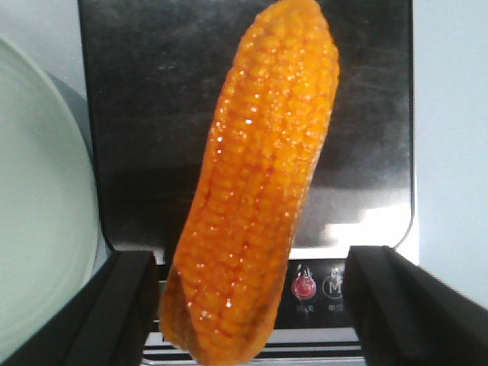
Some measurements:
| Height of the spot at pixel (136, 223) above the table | 3.7 centimetres |
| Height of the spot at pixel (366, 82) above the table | 3.8 centimetres |
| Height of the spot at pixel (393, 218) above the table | 3.7 centimetres |
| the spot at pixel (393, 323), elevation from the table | 11.4 centimetres |
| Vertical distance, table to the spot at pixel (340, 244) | 3.7 centimetres |
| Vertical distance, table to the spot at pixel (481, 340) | 12.9 centimetres |
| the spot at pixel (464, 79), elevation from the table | 0.0 centimetres |
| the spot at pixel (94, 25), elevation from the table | 3.7 centimetres |
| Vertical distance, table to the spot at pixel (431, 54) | 0.0 centimetres |
